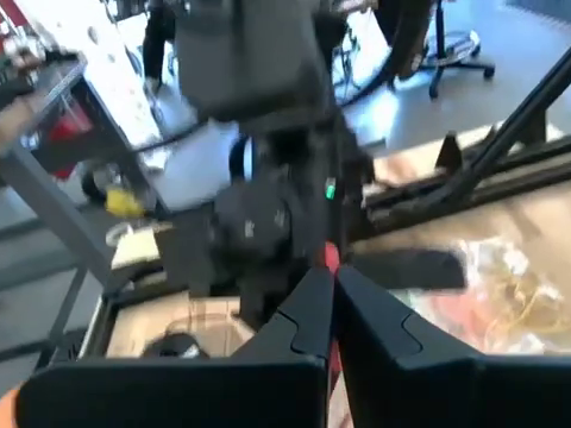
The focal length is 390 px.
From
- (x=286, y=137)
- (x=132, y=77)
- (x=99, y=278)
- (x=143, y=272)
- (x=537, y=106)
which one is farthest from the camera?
(x=132, y=77)

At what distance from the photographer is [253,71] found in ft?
0.530

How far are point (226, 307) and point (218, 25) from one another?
41.0cm

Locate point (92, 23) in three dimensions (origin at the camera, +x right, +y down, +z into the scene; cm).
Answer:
(-126.2, -124.8, 255.0)

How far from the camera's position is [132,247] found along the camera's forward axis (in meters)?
0.673

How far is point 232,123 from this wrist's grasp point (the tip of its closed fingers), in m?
0.103

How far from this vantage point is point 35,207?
3.476 ft

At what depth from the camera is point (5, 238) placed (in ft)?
5.764

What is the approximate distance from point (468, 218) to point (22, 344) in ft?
6.697

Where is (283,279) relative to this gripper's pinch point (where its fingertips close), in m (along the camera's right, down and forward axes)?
(-0.015, 0.017, 0.105)

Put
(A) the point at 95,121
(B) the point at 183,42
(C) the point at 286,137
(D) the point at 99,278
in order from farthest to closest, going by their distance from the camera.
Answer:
(A) the point at 95,121 → (D) the point at 99,278 → (C) the point at 286,137 → (B) the point at 183,42

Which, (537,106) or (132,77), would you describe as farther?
(132,77)

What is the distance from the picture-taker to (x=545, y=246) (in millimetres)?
442

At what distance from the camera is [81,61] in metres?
1.356

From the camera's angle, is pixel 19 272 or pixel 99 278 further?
pixel 19 272

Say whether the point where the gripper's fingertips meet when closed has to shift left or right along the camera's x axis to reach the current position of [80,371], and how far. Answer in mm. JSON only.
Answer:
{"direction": "left", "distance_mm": 32}

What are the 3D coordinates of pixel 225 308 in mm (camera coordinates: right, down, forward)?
(-80, 126, 516)

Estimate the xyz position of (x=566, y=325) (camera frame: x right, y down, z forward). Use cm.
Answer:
(27.9, 11.0, 36.7)

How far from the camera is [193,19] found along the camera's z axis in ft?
0.555

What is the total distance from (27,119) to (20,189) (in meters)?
0.183

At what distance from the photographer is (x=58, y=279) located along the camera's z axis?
209.8 centimetres

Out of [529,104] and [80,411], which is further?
[529,104]

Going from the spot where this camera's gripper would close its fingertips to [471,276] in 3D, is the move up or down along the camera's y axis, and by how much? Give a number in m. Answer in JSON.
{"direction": "down", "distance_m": 0.051}

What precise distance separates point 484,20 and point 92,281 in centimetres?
350.2

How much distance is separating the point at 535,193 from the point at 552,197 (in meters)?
0.021

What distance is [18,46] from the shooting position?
1273 mm

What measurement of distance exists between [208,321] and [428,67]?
259.3 cm
